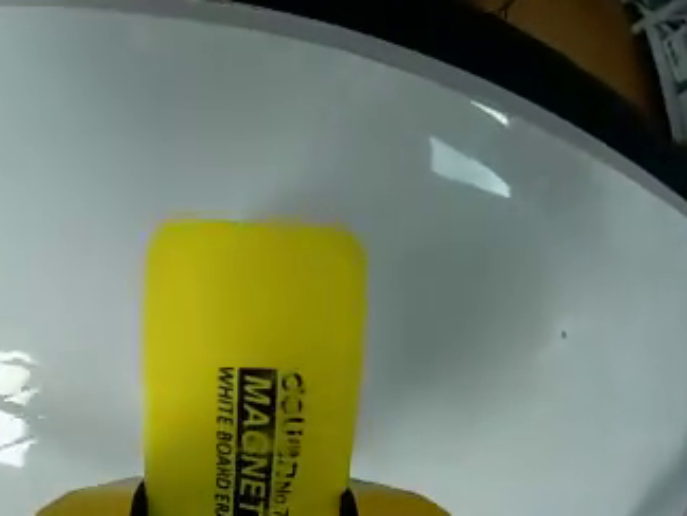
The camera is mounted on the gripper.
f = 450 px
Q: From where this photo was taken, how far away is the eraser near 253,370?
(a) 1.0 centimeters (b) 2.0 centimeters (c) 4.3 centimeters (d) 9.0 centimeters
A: (d) 9.0 centimeters
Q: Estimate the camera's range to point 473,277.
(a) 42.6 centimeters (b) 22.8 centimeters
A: (b) 22.8 centimeters
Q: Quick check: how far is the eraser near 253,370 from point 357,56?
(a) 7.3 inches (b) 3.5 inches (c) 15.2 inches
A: (a) 7.3 inches
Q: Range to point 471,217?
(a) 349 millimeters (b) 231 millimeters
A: (b) 231 millimeters
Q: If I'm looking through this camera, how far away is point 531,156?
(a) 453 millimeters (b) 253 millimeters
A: (b) 253 millimeters
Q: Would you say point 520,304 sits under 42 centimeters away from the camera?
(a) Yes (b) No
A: (a) Yes
